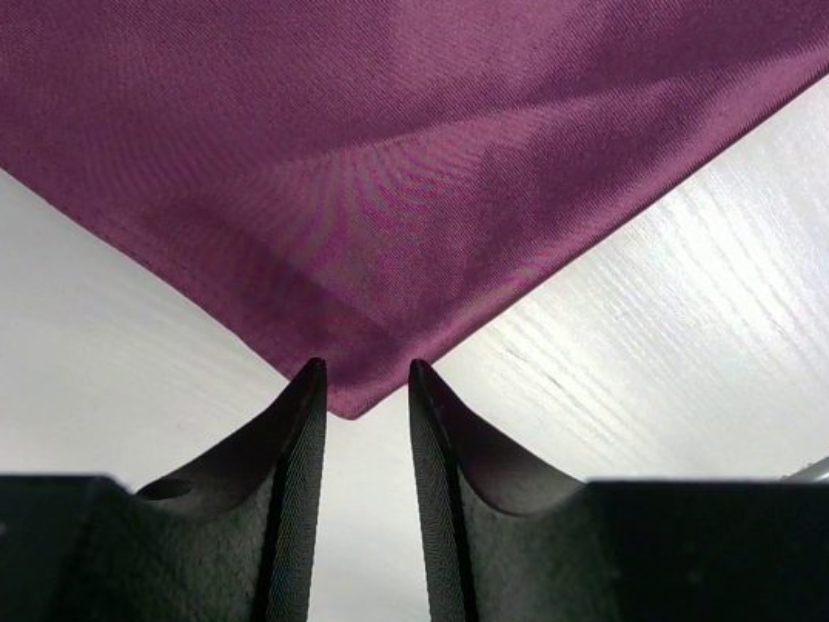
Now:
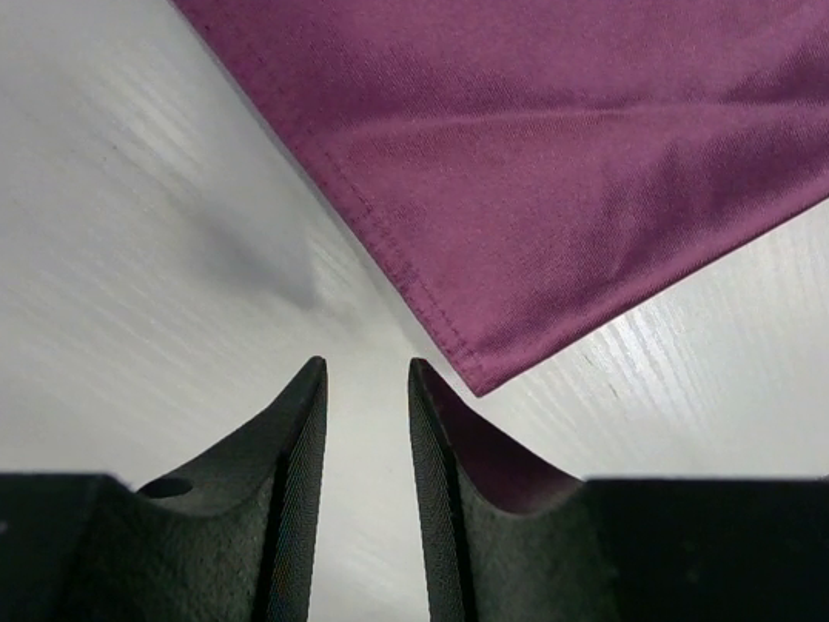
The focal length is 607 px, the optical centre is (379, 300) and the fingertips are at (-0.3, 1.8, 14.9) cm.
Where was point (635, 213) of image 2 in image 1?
[464, 230]
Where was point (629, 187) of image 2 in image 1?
[453, 205]
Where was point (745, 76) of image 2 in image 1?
[549, 73]
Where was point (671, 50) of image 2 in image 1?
[458, 59]
